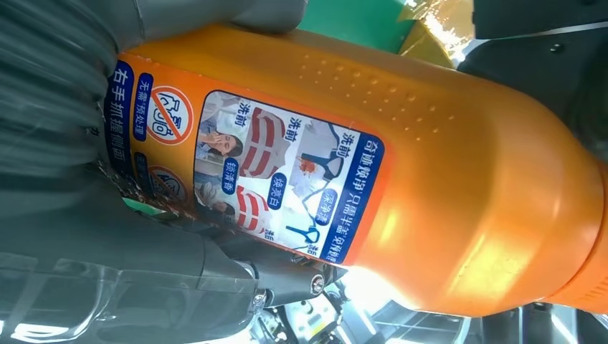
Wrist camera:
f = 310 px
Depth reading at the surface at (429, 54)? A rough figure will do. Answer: 21 inches
